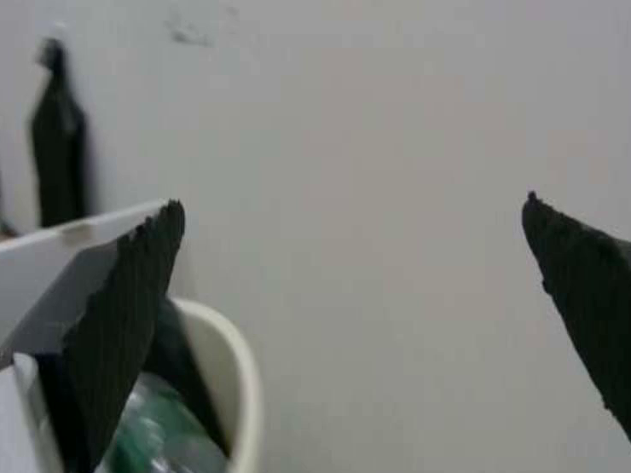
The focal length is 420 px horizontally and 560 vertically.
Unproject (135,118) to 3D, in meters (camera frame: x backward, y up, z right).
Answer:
(-0.830, 0.178, -0.361)

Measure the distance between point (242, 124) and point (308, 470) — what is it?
0.441 m

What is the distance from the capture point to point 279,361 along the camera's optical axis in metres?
0.697

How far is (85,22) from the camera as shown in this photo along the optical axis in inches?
34.62

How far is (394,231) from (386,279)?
0.170 ft

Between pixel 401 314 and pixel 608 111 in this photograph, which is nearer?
pixel 608 111

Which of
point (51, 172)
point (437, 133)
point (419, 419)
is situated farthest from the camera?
point (51, 172)

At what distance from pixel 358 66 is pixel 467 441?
0.364 meters

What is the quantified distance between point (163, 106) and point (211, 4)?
20.0cm

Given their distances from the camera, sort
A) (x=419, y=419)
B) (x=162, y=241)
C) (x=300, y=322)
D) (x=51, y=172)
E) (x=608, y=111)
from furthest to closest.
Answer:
(x=51, y=172)
(x=300, y=322)
(x=419, y=419)
(x=608, y=111)
(x=162, y=241)

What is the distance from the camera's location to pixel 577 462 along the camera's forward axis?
42.8cm

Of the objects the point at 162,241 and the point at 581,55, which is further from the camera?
the point at 581,55

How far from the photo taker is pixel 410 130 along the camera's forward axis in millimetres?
468

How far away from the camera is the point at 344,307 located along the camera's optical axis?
584mm

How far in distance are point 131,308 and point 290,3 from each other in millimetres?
503

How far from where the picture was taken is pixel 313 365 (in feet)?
2.119

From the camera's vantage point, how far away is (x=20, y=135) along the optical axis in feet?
4.115

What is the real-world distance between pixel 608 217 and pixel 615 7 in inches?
5.28

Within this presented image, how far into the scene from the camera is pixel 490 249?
438mm

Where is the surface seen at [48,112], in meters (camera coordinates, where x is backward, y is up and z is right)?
(-1.018, 0.230, -0.656)

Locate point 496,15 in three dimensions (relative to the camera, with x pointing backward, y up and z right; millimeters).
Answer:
(-389, 159, 173)

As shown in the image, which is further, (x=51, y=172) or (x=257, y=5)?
(x=51, y=172)

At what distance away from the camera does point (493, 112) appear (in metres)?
0.409
